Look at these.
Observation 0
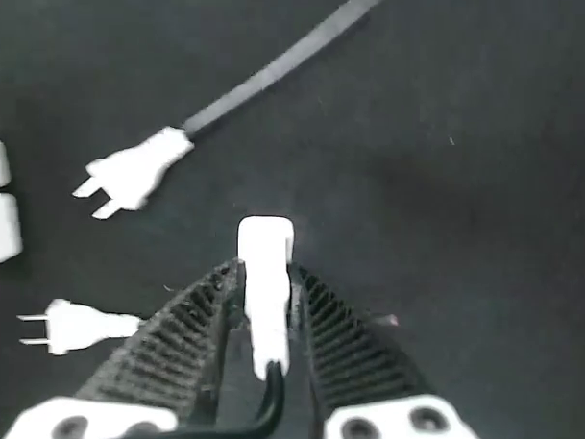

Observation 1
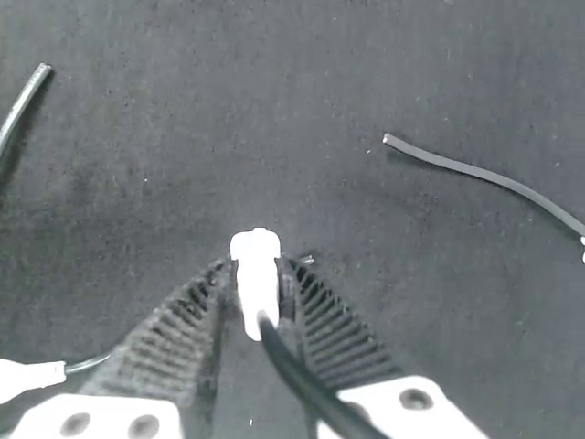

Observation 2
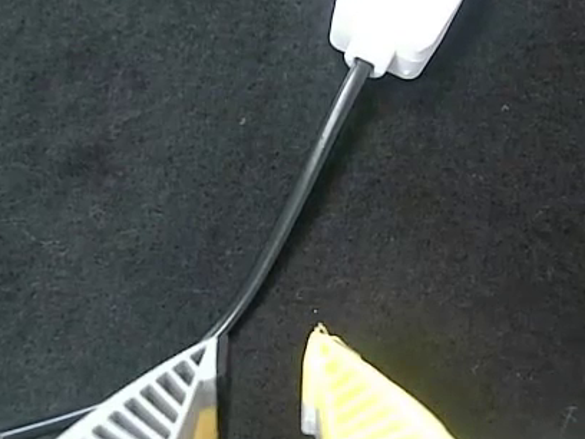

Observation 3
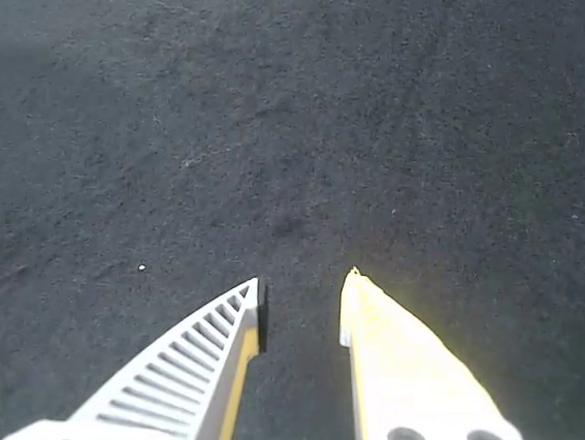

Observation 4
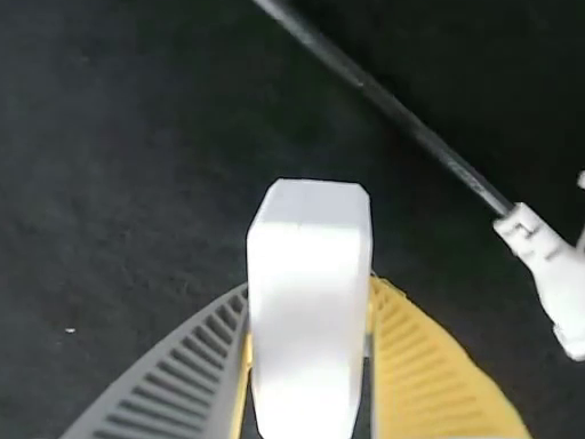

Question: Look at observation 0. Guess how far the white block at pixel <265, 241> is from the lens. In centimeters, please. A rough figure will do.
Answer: about 13 centimetres

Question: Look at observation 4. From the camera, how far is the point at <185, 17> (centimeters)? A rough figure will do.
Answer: about 12 centimetres

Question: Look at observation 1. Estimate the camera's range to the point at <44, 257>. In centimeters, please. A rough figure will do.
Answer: about 19 centimetres

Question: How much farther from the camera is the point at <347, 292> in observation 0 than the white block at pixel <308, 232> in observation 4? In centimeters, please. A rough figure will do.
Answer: 12 centimetres

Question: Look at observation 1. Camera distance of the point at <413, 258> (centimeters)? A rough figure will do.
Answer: about 21 centimetres

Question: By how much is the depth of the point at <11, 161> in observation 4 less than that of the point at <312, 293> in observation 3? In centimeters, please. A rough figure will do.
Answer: 4 centimetres

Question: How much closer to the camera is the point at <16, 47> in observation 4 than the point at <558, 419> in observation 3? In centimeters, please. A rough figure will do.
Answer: 3 centimetres

